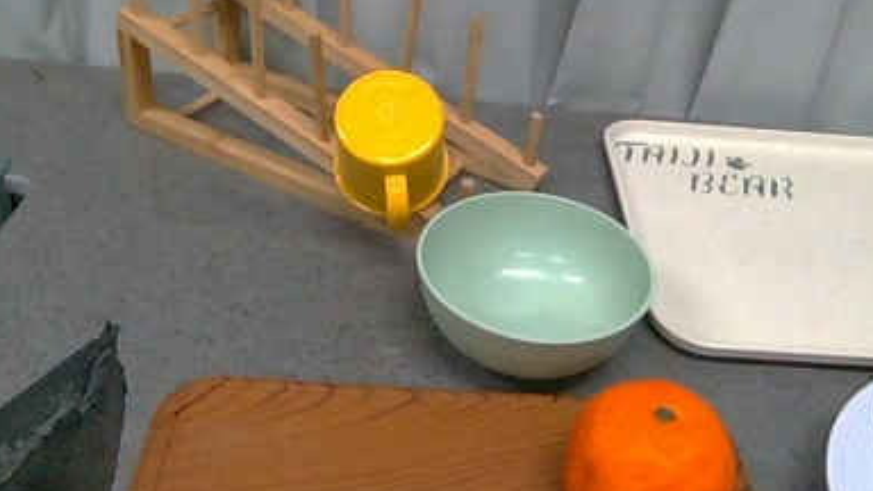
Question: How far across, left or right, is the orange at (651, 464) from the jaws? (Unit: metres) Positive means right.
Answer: 0.090

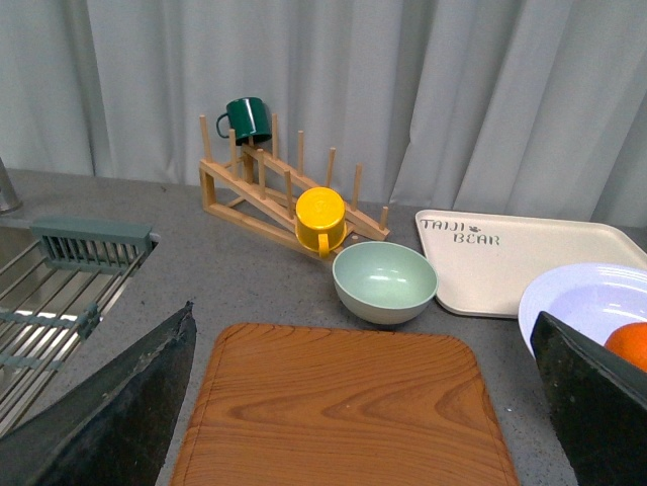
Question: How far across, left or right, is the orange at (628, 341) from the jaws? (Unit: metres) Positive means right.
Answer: 0.275

